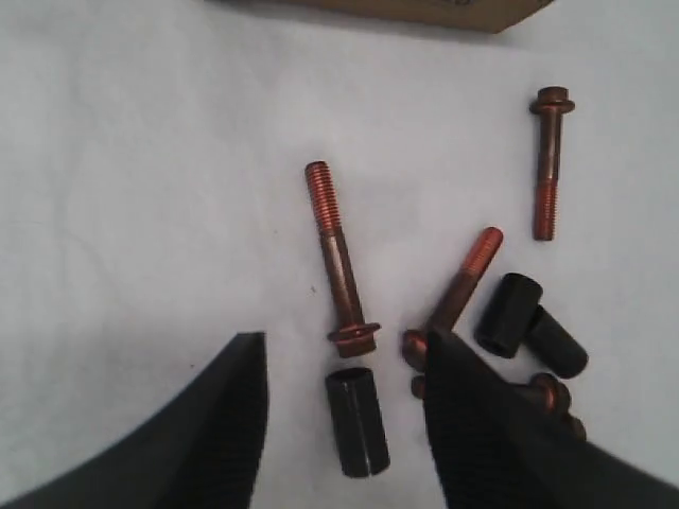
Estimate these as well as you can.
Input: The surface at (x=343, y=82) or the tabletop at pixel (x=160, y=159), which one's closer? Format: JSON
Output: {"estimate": "tabletop at pixel (x=160, y=159)"}
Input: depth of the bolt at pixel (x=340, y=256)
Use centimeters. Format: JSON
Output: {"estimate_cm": 18.7}
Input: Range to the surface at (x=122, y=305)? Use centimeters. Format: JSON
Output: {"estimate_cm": 16.4}
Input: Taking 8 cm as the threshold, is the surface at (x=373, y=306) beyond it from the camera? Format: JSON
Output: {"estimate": true}
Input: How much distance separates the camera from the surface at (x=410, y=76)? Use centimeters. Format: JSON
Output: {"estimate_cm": 22.1}
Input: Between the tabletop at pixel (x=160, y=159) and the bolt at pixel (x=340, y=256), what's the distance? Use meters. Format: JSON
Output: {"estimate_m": 0.069}
